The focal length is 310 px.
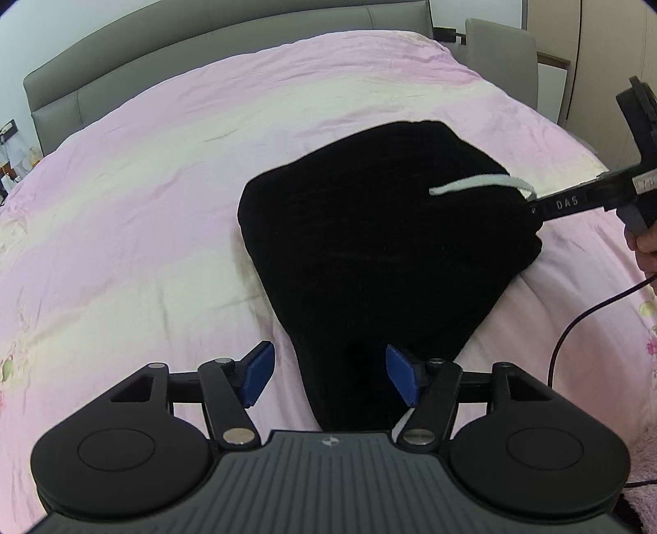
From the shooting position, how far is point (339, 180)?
0.298m

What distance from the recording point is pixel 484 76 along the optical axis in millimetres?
933

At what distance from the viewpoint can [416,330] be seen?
224mm

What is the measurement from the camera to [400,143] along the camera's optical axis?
318mm

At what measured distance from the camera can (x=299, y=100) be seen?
24.69 inches

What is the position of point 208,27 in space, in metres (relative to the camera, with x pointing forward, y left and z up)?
(0.867, 0.493, 0.981)

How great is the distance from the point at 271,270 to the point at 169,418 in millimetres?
212

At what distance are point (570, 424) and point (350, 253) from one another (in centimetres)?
21.9

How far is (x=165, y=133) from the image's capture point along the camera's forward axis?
62.1 cm

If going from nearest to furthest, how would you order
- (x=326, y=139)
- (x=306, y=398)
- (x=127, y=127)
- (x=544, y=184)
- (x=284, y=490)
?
(x=284, y=490)
(x=306, y=398)
(x=544, y=184)
(x=326, y=139)
(x=127, y=127)

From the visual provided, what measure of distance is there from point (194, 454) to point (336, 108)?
2.166 feet

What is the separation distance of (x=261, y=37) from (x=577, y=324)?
4.242 feet

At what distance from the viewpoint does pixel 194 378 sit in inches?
3.42

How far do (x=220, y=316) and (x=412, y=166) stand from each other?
251 mm

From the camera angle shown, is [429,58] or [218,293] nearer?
[218,293]

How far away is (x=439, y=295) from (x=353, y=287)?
0.071 m

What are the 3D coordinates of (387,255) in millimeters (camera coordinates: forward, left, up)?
(257, -48, 13)

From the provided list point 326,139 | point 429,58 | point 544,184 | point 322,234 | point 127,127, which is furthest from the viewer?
point 429,58

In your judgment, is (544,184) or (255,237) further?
(544,184)

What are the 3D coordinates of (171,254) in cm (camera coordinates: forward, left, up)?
(35.5, 20.4, 2.0)

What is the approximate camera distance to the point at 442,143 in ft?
1.065

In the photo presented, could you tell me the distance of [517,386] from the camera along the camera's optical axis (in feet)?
0.257

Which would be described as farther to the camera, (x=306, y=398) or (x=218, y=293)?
(x=218, y=293)
